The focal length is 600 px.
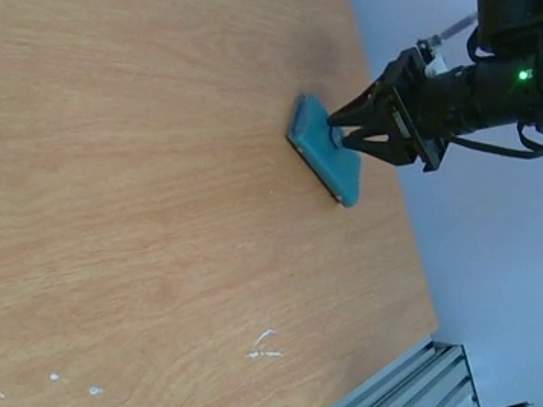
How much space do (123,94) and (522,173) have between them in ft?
1.719

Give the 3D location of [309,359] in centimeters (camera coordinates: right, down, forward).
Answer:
(3.4, 13.9, 52.8)

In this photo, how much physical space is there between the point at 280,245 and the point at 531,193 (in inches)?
14.72

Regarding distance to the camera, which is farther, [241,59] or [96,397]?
[241,59]

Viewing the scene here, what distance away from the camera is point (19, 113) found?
1.148ft

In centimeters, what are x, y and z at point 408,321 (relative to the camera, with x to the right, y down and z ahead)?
(16.0, 14.0, 71.4)

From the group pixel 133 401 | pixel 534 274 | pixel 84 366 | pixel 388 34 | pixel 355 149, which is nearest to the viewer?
pixel 84 366

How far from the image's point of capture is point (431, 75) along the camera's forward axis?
57.2 centimetres

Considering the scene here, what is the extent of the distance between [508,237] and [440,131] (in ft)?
0.927

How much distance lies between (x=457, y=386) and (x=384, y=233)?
0.782ft

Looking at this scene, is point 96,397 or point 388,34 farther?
point 388,34

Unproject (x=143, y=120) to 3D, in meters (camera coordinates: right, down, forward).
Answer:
(-0.094, -0.061, 0.437)

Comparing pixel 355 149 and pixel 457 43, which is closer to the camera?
pixel 355 149

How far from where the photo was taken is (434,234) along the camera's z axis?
2.681ft

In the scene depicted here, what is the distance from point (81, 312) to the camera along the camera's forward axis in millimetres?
347

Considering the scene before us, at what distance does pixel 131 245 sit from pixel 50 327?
0.284ft

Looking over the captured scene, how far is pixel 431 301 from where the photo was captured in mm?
786

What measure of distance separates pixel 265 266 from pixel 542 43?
27.7 cm

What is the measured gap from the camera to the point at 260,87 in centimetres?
58.2

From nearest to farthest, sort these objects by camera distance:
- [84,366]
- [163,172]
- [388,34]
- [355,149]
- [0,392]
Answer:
[0,392], [84,366], [163,172], [355,149], [388,34]

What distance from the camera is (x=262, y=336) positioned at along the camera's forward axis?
48.3 cm

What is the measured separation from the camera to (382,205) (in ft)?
2.419

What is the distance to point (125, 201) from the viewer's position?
15.75 inches
